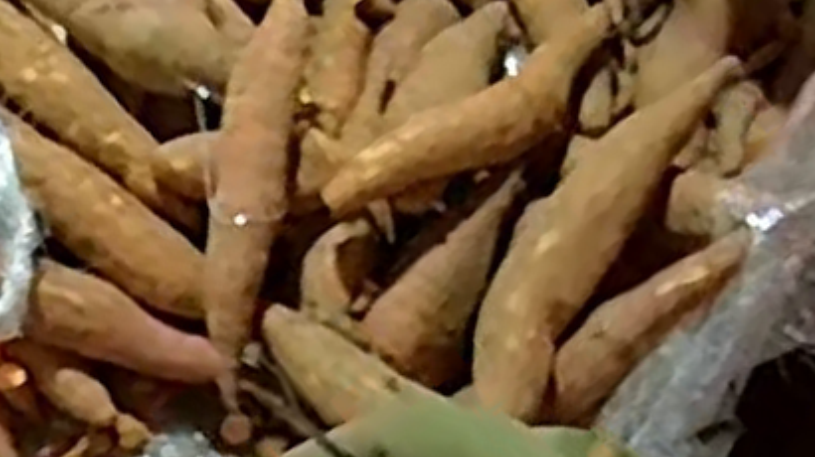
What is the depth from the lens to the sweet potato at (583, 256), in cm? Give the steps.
Edges: (724, 57), (511, 417)
True span across the view ≈ 16.0 cm
Span in the image = sqrt((724 - 511)^2 + (417 - 57)^2) = 418 px
Focal length ≈ 1420 px
Distance = focal length * true span / span in the image = 1420 * 16.0 / 418 = 54.4 cm
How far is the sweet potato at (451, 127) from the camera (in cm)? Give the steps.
Edges: (326, 208), (613, 30)
True span across the view ≈ 13.4 cm
Span in the image = sqrt((613 - 326)^2 + (208 - 30)^2) = 338 px
Distance = focal length * true span / span in the image = 1420 * 13.4 / 338 = 56.3 cm
